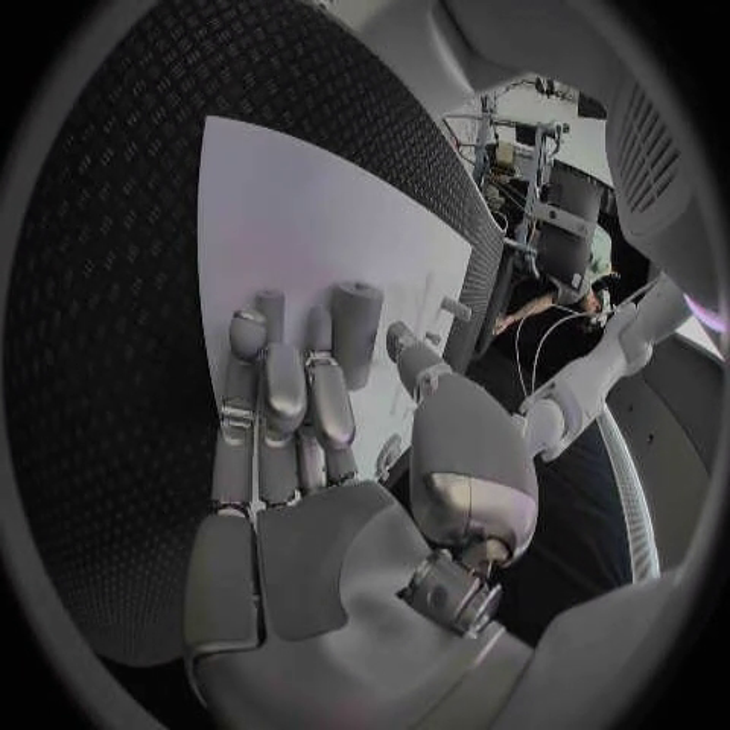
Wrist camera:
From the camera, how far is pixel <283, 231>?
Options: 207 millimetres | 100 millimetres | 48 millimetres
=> 100 millimetres
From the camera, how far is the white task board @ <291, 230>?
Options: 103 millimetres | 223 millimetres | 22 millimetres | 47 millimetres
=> 103 millimetres
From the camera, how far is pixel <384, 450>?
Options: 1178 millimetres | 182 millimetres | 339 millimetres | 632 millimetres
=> 339 millimetres
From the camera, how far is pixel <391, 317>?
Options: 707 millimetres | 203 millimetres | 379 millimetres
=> 203 millimetres
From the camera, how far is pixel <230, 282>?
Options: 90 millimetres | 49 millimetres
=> 90 millimetres
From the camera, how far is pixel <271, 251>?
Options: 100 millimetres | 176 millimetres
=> 100 millimetres
